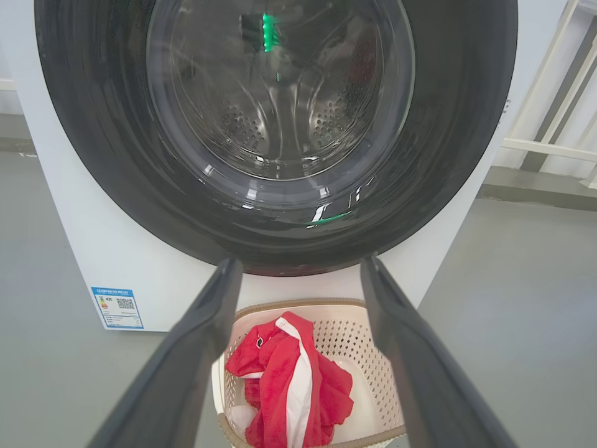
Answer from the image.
Operator: Report the depth value at the spot at (457, 318).
A) 135 cm
B) 242 cm
C) 75 cm
Robot: C) 75 cm
Operator: Report the depth value at the spot at (212, 228).
A) 42 cm
B) 73 cm
Robot: A) 42 cm
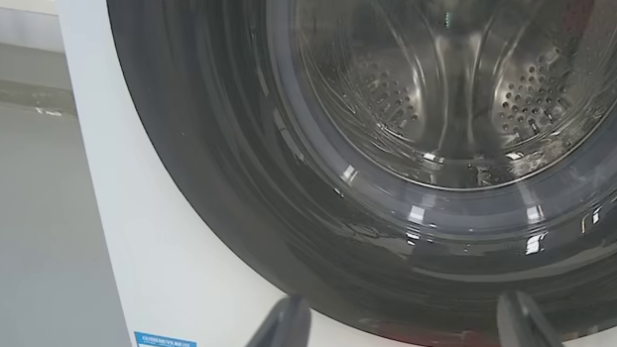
Operator: Report the depth value at the spot at (36, 301).
A) 161 cm
B) 80 cm
C) 227 cm
D) 113 cm
Robot: B) 80 cm
Operator: Report the depth value at the spot at (199, 153).
A) 22 cm
B) 40 cm
C) 72 cm
Robot: B) 40 cm
